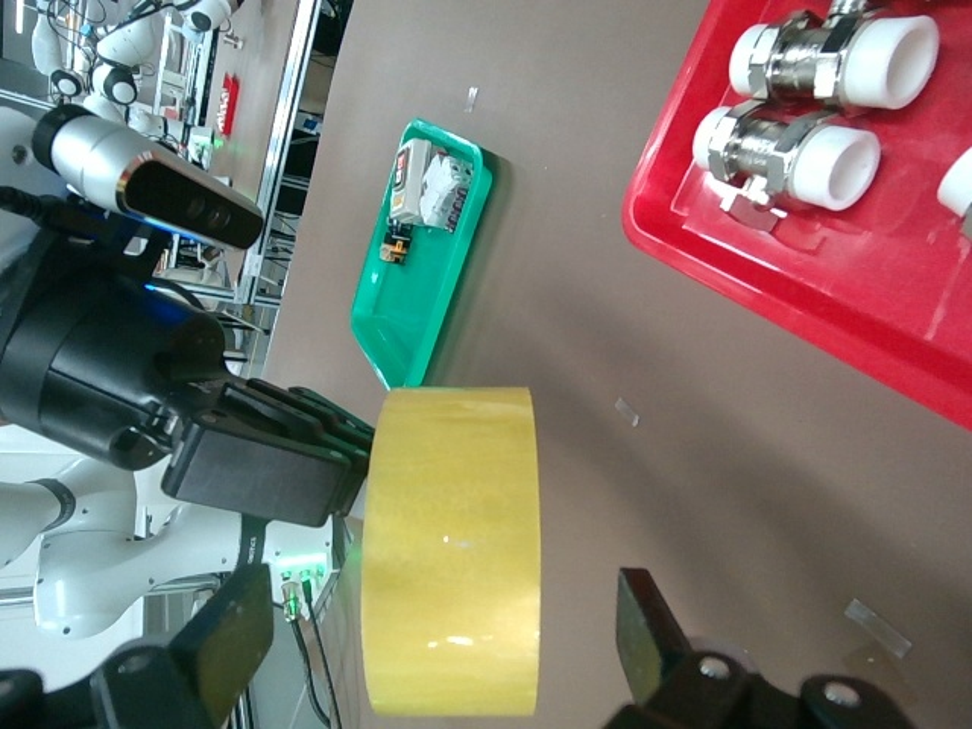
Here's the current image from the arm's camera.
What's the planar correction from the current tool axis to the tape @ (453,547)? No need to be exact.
0 cm right / 1 cm up.
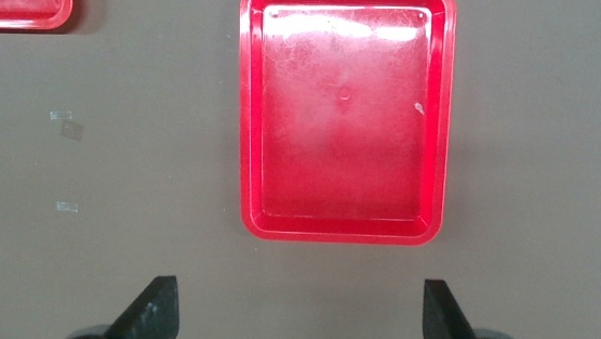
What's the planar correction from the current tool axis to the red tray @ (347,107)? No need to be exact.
3 cm right / 5 cm up.
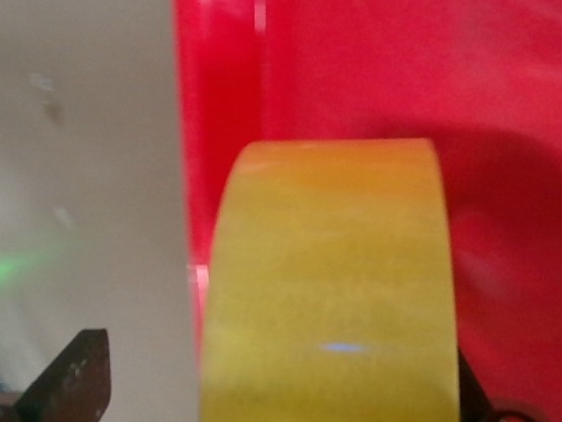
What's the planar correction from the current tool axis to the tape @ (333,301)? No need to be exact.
2 cm right / 3 cm up.
